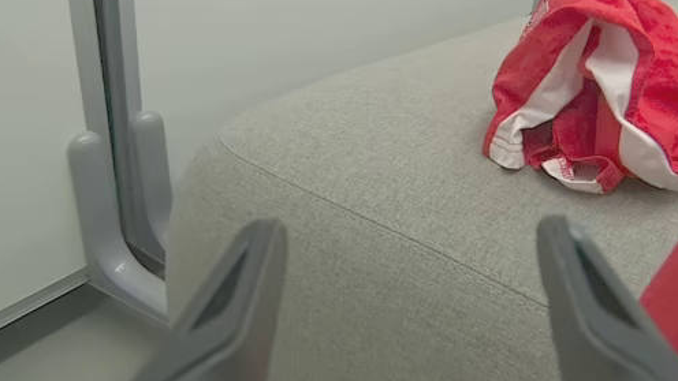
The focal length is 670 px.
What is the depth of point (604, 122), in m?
0.406
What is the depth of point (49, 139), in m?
0.660
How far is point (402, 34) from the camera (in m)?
1.135
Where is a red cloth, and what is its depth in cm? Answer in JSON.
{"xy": [611, 97], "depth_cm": 39.1}
